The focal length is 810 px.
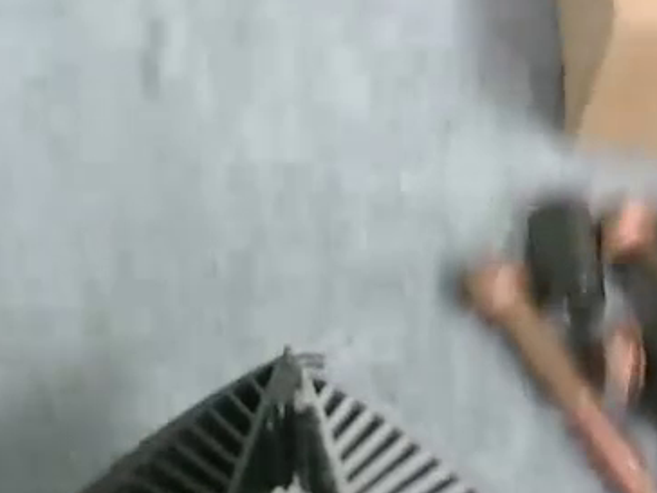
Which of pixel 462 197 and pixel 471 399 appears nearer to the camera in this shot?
pixel 471 399

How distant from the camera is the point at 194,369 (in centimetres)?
21.3

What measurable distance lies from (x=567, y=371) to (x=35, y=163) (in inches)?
6.54

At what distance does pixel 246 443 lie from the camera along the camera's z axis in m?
0.11

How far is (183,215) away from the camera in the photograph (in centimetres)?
23.8

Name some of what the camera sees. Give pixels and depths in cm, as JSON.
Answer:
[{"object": "bolts", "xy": [556, 383], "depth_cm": 20.3}]

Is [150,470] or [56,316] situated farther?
[56,316]

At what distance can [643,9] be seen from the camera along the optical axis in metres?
0.22

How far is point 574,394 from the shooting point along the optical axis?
20.1cm

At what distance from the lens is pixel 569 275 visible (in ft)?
0.71

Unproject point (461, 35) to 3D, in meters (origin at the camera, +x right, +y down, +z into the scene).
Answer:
(0.044, -0.070, 0.270)

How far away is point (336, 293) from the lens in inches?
8.76

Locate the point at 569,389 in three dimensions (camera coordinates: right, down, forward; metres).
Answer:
(0.060, 0.035, 0.201)

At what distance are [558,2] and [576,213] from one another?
89 millimetres

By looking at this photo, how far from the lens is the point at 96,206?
0.24 metres

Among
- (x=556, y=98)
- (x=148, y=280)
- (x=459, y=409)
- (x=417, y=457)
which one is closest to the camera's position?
(x=417, y=457)

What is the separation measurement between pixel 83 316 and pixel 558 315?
12.8 centimetres

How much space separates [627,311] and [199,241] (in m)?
0.12
